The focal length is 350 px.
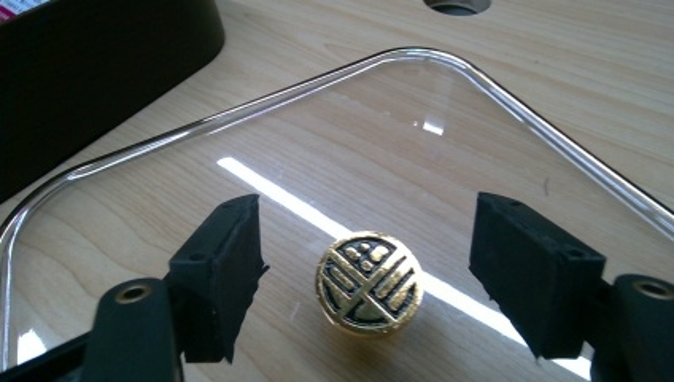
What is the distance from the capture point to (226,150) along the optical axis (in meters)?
0.178

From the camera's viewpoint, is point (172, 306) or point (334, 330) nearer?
point (172, 306)

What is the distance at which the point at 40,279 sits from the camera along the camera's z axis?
14.1cm

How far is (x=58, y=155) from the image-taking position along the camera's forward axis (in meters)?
0.173

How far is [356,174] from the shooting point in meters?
0.165

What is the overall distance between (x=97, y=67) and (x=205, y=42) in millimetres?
65

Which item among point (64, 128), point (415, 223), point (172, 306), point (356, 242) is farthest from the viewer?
point (64, 128)

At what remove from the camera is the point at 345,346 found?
121mm

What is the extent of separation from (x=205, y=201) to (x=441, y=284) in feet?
0.357

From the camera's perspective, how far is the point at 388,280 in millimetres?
105

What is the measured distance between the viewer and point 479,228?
9.4 cm

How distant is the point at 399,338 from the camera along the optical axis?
0.400 feet

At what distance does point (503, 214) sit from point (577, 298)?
24 millimetres

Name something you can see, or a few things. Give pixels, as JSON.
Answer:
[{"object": "clear lid", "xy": [263, 179]}]

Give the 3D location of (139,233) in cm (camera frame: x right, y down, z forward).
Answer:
(-8.7, 1.9, 15.2)

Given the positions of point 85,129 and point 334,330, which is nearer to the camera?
point 334,330

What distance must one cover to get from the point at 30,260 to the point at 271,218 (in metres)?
0.103

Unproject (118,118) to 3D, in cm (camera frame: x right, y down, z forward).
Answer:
(-12.0, -4.0, 18.9)
